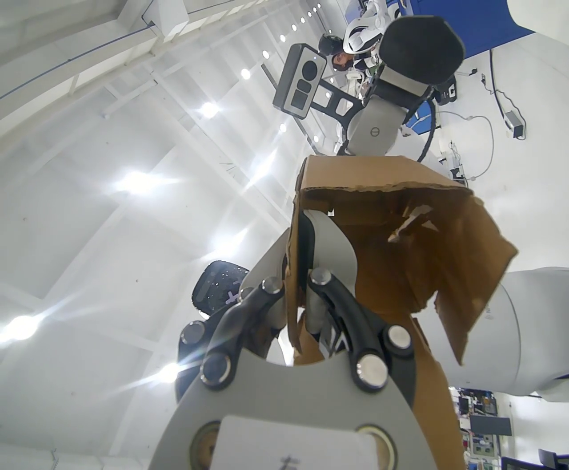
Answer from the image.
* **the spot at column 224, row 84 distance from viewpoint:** 4.23 metres
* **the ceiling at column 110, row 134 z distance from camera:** 2.93 metres
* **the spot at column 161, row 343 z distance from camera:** 3.15 metres
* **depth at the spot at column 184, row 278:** 3.42 metres
